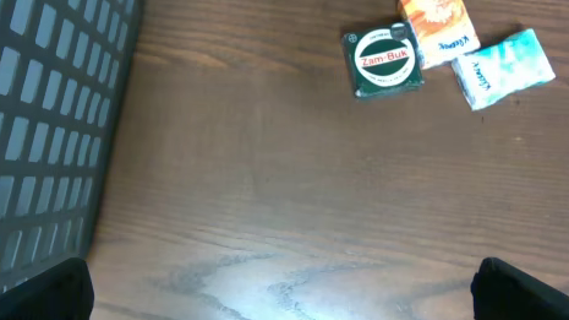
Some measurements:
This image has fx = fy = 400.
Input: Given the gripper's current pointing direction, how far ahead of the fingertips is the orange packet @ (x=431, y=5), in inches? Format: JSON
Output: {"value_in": 12.6}
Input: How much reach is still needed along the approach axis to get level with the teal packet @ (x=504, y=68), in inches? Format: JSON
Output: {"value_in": 10.9}
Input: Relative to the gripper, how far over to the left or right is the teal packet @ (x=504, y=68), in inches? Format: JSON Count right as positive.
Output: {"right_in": 8.0}
